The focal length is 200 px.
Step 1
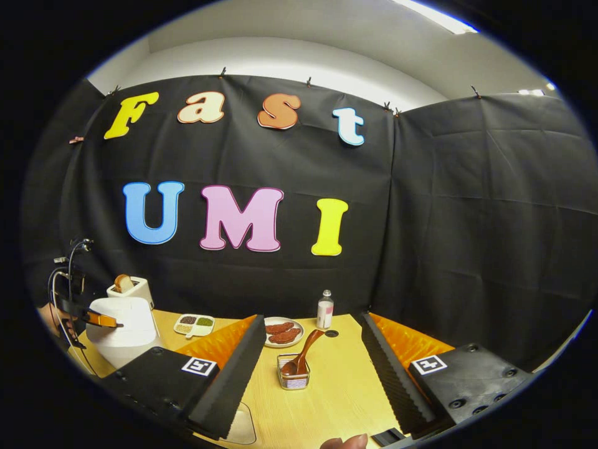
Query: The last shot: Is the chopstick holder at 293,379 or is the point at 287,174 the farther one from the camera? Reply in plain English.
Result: Farther: the point at 287,174
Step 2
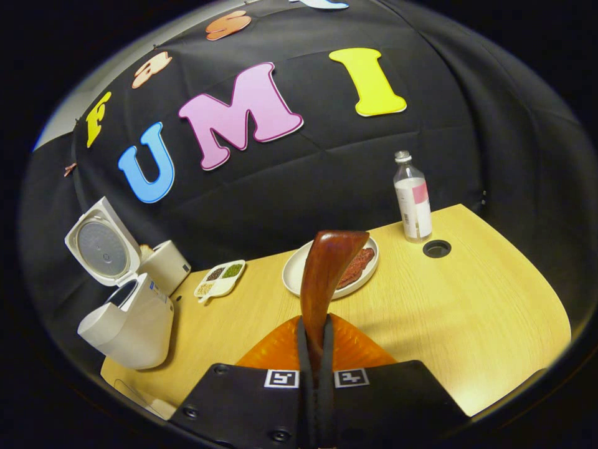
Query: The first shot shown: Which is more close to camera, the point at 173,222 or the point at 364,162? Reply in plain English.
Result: It's the point at 173,222.
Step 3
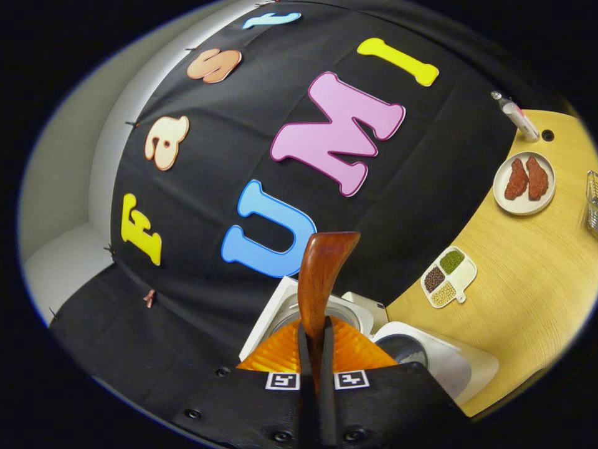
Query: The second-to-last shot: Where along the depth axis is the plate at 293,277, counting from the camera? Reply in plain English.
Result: I'd say 15.4 in.
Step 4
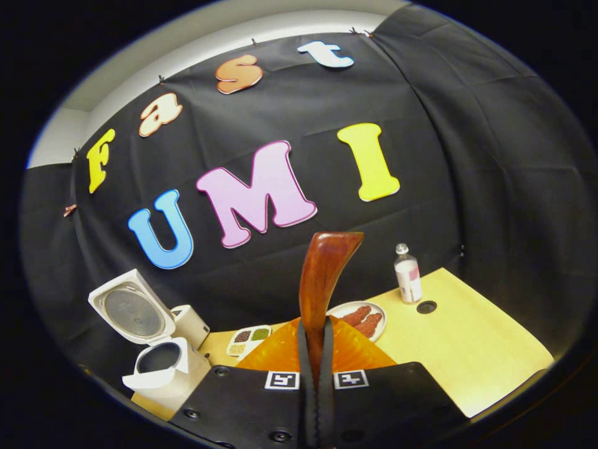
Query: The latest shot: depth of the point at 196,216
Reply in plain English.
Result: It's 26.0 in away.
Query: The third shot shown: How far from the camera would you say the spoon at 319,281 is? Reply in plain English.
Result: Maybe 4.2 in.
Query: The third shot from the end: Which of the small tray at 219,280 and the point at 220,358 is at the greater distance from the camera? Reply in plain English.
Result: The small tray at 219,280.
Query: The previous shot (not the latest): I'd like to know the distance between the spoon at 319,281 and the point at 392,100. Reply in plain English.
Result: Just about 24.6 in.
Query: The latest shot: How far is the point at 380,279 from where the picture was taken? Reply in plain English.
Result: Looks like 26.5 in.
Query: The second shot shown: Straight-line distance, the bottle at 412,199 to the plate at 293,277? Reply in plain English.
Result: approx 11.1 in
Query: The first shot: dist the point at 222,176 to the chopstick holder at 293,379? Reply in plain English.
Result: The distance is about 34.0 in.
